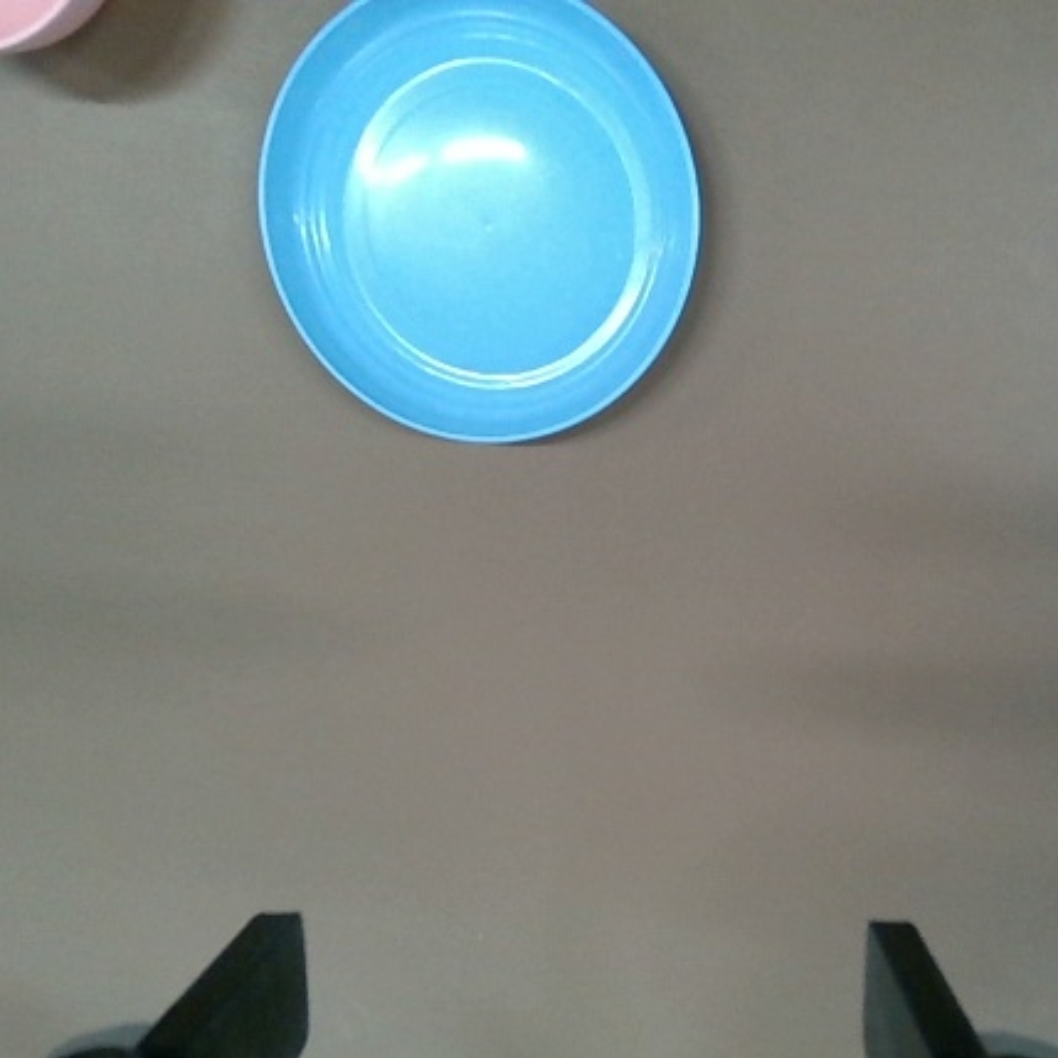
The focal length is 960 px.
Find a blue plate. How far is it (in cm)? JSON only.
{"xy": [484, 196], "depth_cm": 44.1}
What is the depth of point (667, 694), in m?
0.521
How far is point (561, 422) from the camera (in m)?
0.457
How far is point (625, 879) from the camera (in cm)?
55.9
